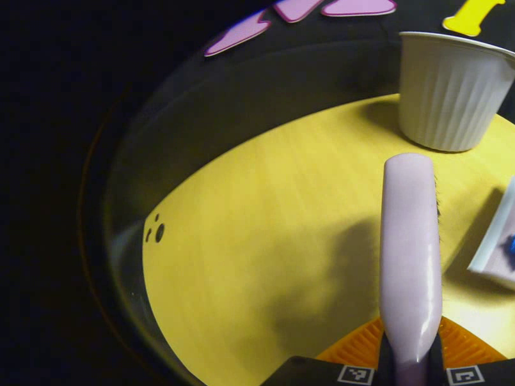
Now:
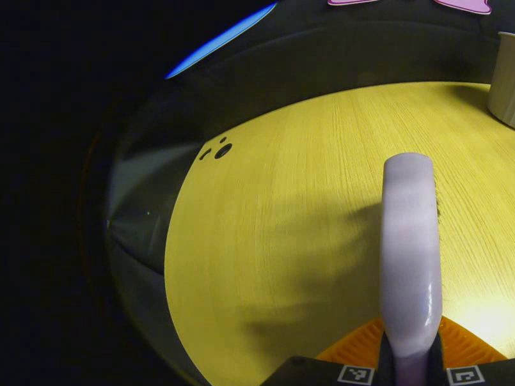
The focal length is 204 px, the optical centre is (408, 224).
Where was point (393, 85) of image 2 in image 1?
[295, 120]
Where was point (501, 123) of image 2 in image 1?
[415, 144]
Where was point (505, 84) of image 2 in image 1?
[412, 97]
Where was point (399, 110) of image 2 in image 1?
[298, 157]
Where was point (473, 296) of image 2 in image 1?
hidden
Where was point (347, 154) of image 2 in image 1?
[254, 233]
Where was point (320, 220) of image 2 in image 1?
[252, 312]
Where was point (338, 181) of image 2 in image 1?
[253, 268]
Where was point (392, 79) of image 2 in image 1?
[292, 115]
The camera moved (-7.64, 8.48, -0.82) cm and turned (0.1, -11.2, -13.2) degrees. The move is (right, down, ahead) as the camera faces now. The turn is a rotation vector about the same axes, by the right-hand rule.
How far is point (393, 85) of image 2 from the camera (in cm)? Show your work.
In image 1: (295, 120)
Lens distortion: too large to triangulate
Estimated depth ≈ 39.7 cm
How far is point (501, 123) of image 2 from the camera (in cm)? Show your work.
In image 1: (415, 144)
Lens distortion: too large to triangulate
Estimated depth ≈ 35.0 cm
